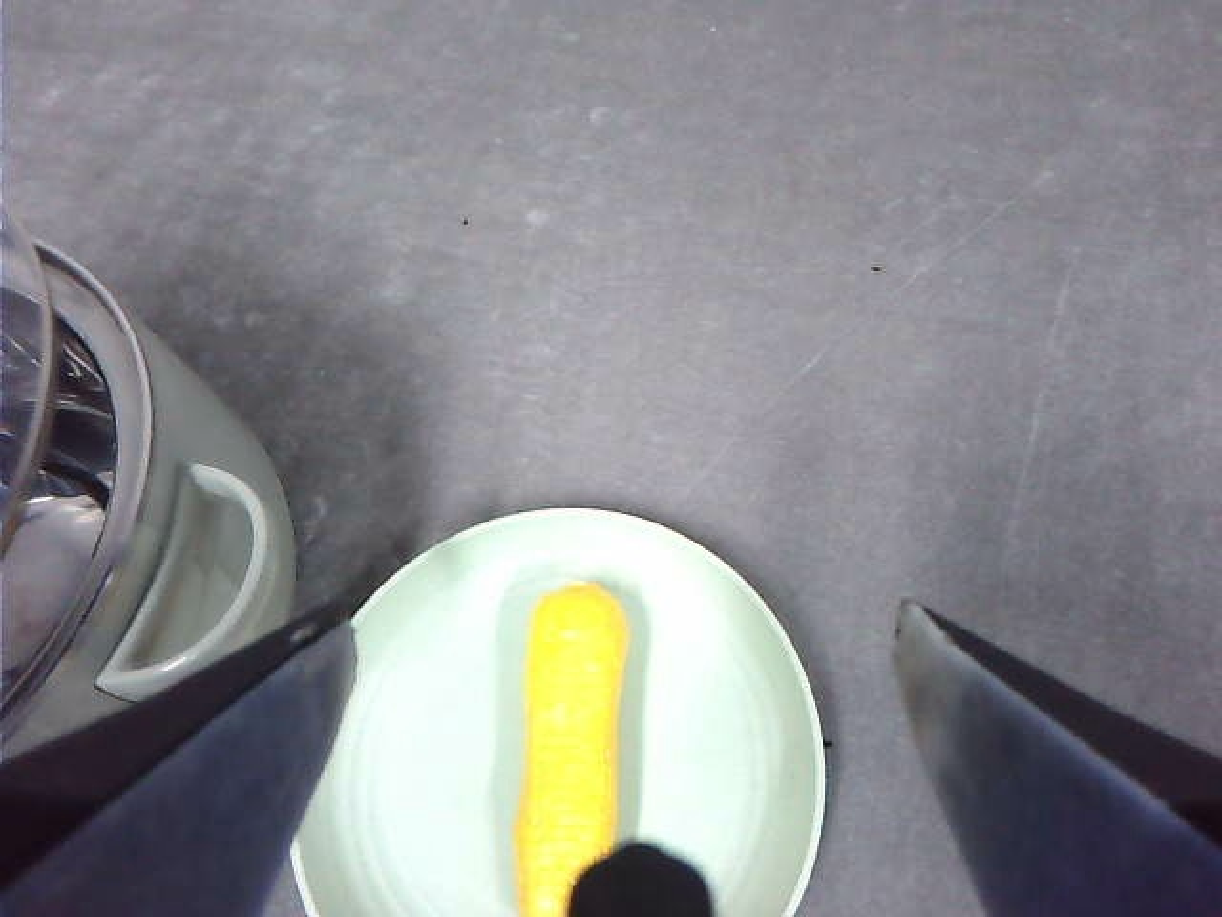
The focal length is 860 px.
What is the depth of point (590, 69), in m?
0.533
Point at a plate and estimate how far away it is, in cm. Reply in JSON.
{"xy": [405, 831], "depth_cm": 33.3}
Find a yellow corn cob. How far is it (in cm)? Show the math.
Pixel: (579, 625)
Opposite edges: (526, 747), (616, 753)
Apparent size = √((616 − 526)² + (753 − 747)²) = 90 px
Real size ≈ 3.3 cm
Distance from the camera = focal length × real size ÷ apparent size = 860 × 3.3 ÷ 90 = 31.5 cm
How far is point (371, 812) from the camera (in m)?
0.336
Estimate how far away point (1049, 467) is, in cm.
39.4
